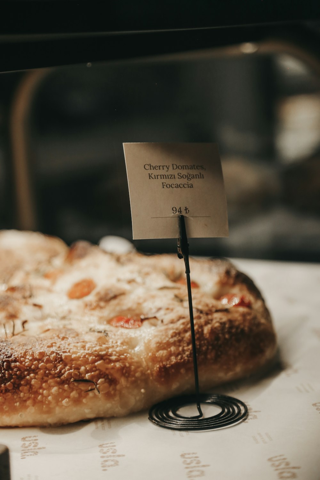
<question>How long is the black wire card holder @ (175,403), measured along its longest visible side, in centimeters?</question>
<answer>12.4 cm</answer>
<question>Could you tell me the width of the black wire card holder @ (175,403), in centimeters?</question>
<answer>5.2 cm</answer>
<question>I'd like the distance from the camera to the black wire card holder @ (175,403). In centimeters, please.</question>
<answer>44.4 cm</answer>
